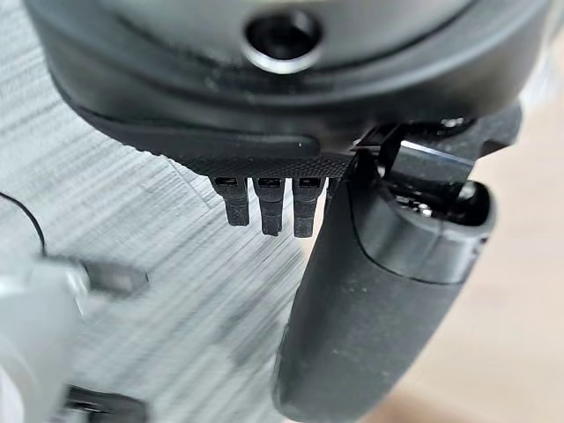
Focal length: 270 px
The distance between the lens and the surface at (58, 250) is 49 cm.
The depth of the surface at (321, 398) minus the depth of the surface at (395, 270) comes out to 2 cm.
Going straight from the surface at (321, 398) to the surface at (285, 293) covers 63 cm.
